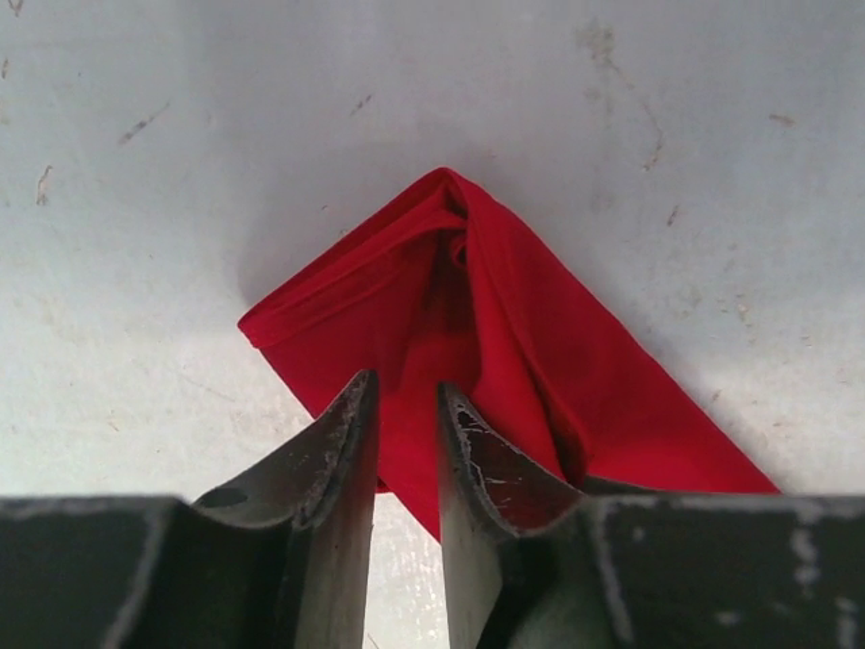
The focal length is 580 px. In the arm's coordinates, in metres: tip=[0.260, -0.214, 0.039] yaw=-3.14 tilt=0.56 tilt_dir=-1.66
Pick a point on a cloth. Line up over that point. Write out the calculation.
Cloth: pixel (439, 298)
Going straight down, the gripper lands at: (398, 358)
Gap right in the image: about 0.012 m
Gap up in the image: about 0.019 m
Image right, in the arm's axes = (cos(yaw), sin(yaw)) = (cos(-3.14), sin(-3.14)) = (-1.000, -0.002)
Image up, in the arm's axes = (-sin(yaw), cos(yaw)) = (0.002, -1.000)
Move = gap right * image right + gap up * image up = 0.012 * (-1.000, -0.002) + 0.019 * (0.002, -1.000) = (-0.012, -0.019) m
Goal = tip + move = (0.260, -0.214) + (-0.012, -0.019) = (0.248, -0.233) m
Distance to move = sqrt((-0.012)^2 + (-0.019)^2) = 0.022 m
Lined up to begin with (within 0.02 m)? 0.022 >= 0.02, so no
